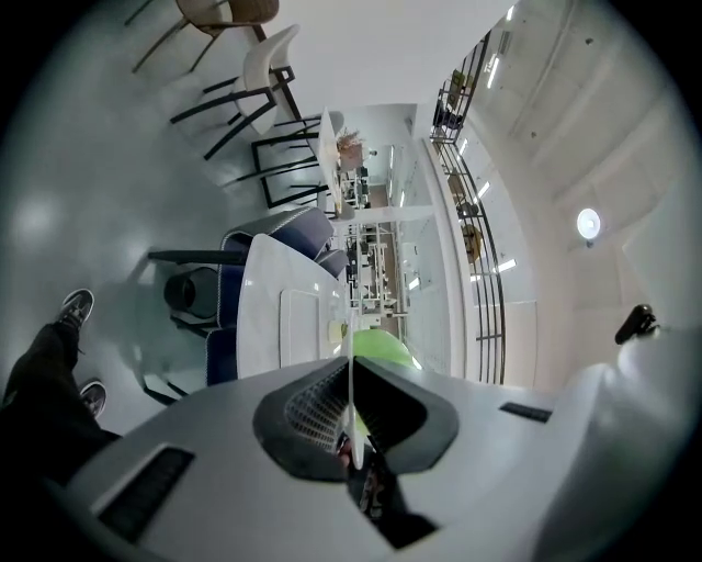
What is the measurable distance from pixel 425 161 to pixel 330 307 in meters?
4.287

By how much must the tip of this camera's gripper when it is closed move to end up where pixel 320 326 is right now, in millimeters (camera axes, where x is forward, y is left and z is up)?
(685, 153, -197)

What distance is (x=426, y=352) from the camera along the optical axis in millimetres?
4139

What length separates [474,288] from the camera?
2966 mm

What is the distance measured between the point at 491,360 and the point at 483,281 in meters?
1.629

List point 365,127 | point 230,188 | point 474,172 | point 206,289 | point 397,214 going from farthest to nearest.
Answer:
point 474,172
point 365,127
point 397,214
point 230,188
point 206,289

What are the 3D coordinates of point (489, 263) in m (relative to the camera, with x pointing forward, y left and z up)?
(2.924, -2.986, 0.261)

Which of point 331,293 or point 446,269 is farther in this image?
point 446,269

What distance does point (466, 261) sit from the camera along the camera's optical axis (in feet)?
8.812

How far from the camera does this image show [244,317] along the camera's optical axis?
31.0 cm

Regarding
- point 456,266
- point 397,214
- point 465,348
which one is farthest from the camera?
point 397,214

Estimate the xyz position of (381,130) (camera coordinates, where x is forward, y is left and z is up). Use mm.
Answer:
(4031, -946, 4459)

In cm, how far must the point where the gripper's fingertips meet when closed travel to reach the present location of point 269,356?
37.2

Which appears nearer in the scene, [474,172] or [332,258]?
[332,258]

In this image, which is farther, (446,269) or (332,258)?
(446,269)

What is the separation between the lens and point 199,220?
0.769 meters

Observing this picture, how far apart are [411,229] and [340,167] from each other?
4.095 m

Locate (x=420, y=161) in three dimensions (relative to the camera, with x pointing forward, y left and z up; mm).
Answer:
(3390, -1720, 2792)

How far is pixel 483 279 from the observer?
111.96 inches

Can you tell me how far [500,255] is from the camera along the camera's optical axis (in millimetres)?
4317

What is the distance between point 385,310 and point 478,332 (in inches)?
77.01

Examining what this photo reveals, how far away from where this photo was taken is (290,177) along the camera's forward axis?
1.964 m

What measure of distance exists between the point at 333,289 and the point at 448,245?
9.104 feet

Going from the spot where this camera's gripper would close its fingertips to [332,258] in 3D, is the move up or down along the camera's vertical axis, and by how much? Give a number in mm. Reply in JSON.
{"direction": "up", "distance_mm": 167}

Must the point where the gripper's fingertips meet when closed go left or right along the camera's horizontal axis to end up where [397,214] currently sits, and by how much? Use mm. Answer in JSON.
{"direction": "right", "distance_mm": 960}

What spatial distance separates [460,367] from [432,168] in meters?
4.284

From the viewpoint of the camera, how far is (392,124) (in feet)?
12.524
